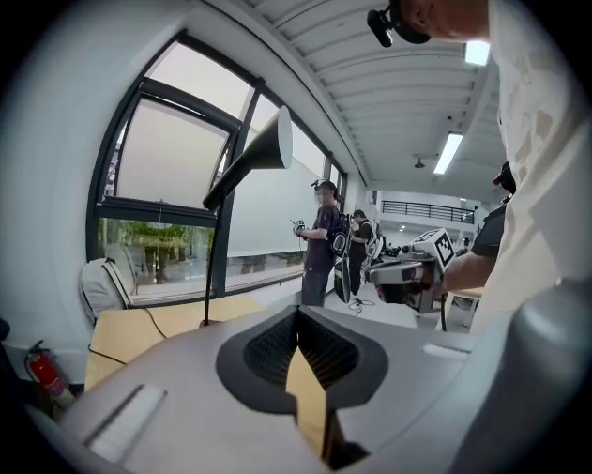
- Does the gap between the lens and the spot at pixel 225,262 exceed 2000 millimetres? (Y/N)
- N.
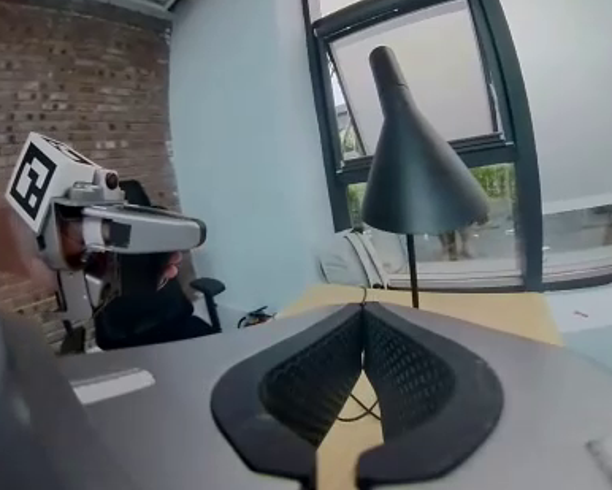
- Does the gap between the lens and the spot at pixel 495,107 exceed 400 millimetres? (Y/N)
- Y.
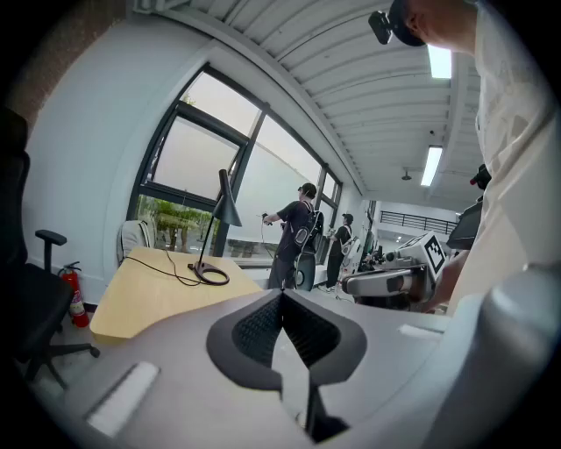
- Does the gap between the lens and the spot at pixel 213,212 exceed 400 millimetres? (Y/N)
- Y.
